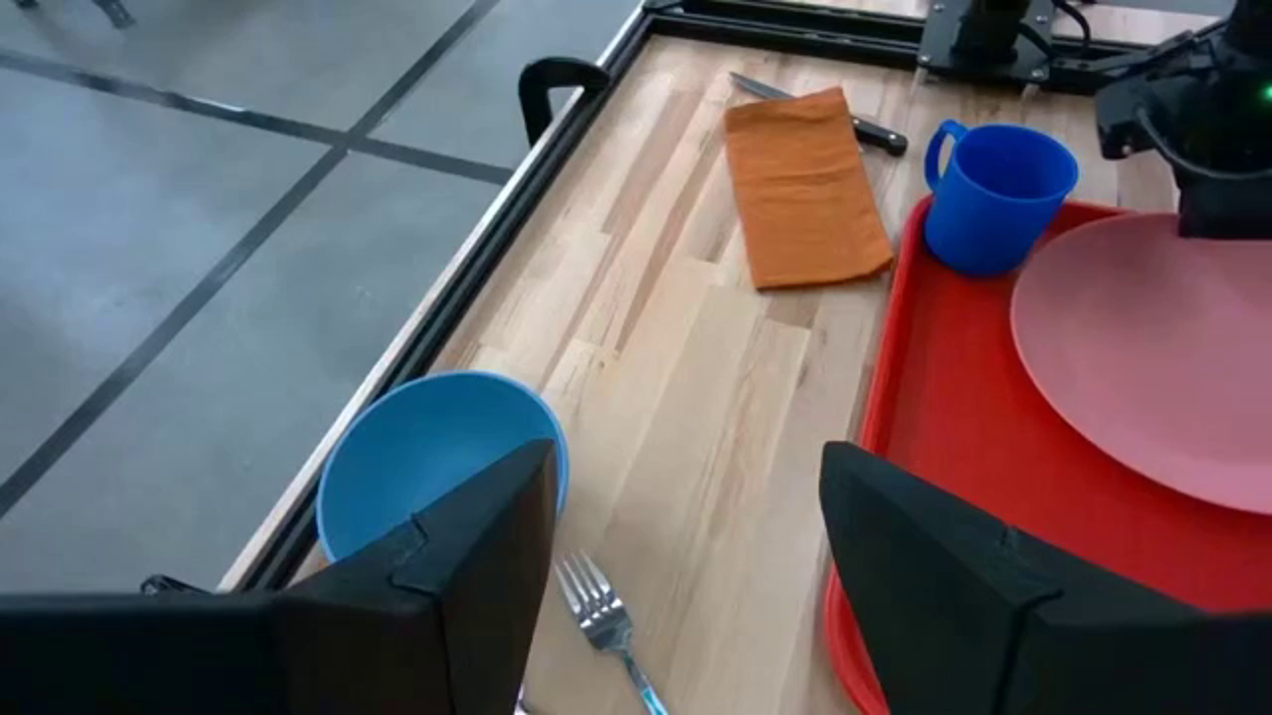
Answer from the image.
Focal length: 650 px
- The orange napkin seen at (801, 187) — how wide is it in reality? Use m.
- ~0.119 meters
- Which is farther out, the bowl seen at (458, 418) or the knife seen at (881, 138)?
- the knife
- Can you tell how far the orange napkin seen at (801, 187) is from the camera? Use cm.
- ~59.4 centimeters
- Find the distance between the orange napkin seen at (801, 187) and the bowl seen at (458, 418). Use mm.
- ~373 millimeters
